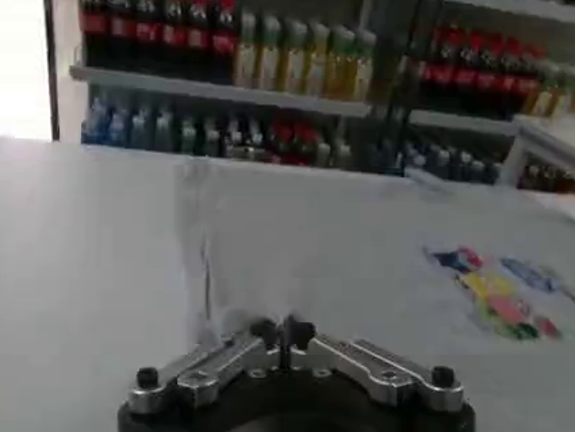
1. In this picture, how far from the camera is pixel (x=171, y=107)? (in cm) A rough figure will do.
Roughly 144 cm.
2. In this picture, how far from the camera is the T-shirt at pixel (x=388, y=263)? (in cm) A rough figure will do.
Roughly 46 cm.
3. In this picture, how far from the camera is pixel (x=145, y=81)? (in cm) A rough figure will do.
Roughly 123 cm.
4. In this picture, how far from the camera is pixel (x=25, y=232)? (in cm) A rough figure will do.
Roughly 38 cm.
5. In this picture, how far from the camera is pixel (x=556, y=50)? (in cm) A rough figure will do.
Roughly 181 cm.
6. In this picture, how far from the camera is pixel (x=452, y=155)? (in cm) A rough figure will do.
Roughly 158 cm.
